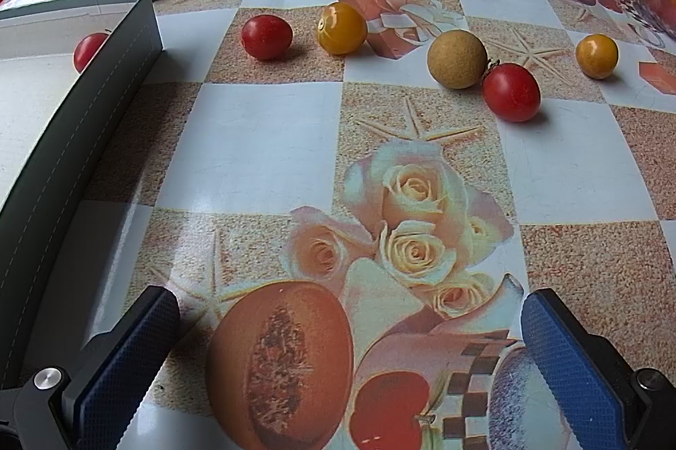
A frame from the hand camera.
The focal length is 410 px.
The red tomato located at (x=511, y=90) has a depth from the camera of 147 mm.
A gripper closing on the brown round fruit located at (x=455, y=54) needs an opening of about 24 mm.
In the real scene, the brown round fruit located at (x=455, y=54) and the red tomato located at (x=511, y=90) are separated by 26 mm, point to point.
